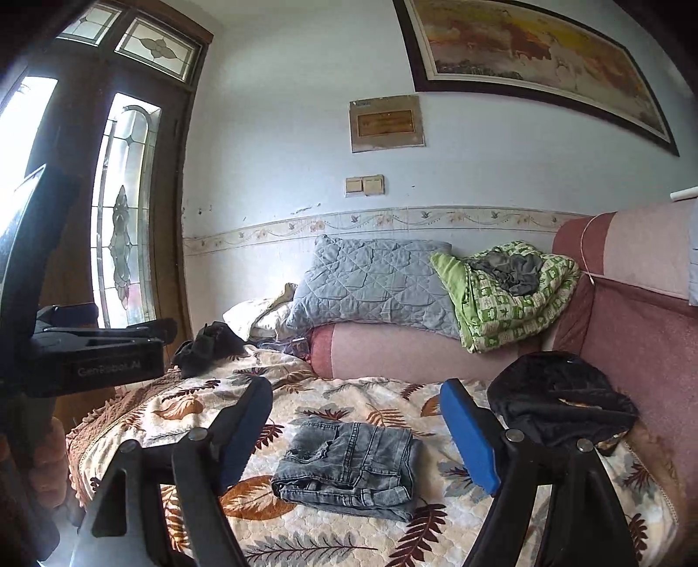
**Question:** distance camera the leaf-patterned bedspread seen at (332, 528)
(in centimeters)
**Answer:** 29.6 cm

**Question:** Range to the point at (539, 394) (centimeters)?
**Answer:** 50.4 cm

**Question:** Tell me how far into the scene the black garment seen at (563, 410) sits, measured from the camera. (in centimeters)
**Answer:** 42.1 cm

